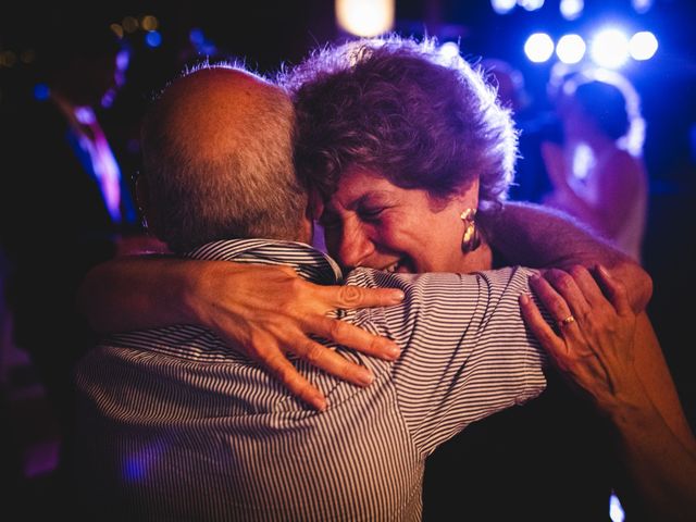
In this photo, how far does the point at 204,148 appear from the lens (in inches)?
46.6

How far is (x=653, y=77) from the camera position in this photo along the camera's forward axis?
27.3 ft

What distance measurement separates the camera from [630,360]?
1.29 meters

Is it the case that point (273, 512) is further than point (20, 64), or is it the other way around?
point (20, 64)

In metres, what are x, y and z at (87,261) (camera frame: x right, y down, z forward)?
(-1.54, 0.00, 2.85)

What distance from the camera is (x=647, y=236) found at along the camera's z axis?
5.38 metres

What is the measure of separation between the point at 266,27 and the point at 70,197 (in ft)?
16.0

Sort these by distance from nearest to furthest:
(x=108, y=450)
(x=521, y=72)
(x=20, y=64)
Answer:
1. (x=108, y=450)
2. (x=20, y=64)
3. (x=521, y=72)

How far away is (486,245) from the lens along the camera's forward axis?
1.84 meters

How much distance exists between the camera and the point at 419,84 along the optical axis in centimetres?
156

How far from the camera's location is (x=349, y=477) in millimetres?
941

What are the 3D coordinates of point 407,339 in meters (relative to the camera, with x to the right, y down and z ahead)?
(0.13, 0.17, 1.03)

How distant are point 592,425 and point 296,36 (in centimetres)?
647

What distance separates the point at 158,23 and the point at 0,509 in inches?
260

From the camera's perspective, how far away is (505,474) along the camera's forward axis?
127 cm

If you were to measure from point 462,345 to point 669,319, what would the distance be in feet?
8.40

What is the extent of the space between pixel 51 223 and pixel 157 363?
237 centimetres

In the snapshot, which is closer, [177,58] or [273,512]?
[273,512]

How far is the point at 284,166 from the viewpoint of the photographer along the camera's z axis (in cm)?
127

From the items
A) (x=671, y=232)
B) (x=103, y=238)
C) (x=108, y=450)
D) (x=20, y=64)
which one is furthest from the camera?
(x=20, y=64)

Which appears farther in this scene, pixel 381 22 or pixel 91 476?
pixel 381 22

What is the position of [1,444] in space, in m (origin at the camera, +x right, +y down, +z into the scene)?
(-2.17, 1.15, 3.02)

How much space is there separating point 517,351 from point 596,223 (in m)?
2.75
